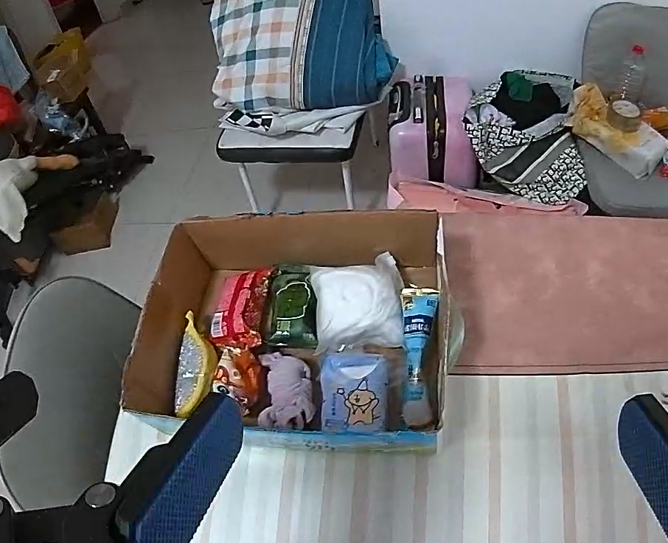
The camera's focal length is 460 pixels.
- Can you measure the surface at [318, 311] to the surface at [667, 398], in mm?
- They're about 421 millimeters apart.
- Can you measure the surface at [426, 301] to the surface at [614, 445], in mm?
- They're about 267 millimeters apart.
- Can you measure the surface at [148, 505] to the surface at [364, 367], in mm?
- They're about 397 millimeters apart.
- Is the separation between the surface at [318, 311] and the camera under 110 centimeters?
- Yep
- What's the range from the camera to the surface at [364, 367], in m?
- I'd estimate 0.464 meters.
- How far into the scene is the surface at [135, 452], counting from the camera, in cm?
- The camera is 50.2 centimeters from the surface at [135, 452].
